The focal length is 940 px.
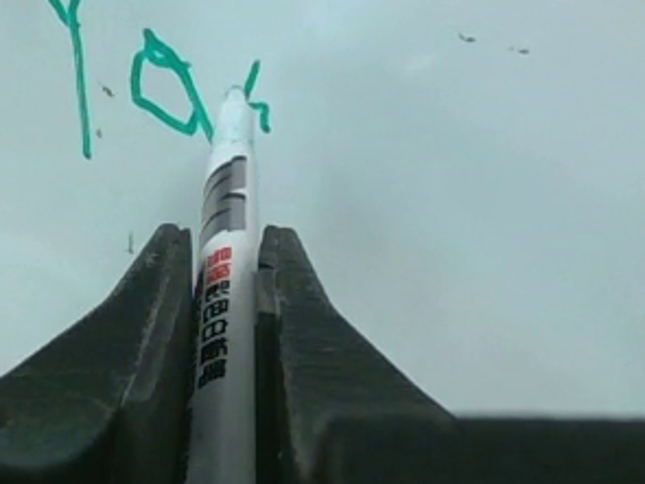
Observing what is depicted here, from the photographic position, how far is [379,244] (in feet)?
0.849

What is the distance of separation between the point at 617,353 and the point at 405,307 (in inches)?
2.19

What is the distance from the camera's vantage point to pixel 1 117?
279 mm

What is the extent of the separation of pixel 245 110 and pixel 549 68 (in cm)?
7.8

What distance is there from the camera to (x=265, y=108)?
0.253 metres

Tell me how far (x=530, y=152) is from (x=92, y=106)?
0.408 feet

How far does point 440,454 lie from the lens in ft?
0.115

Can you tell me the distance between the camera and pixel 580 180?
23.5 centimetres

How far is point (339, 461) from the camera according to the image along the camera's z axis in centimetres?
3.5

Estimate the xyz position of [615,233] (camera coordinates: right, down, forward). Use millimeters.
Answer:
(72, -3, 238)

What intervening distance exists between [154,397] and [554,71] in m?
0.167

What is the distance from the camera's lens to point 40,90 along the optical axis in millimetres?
271

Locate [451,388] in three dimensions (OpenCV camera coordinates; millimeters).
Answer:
(35, 40, 270)

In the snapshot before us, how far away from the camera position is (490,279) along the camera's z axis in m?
0.253

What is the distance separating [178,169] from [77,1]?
5.6cm

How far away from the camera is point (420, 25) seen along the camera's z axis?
0.231 meters

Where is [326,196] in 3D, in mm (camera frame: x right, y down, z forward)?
(1, -13, 258)

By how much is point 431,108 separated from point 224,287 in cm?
13.2
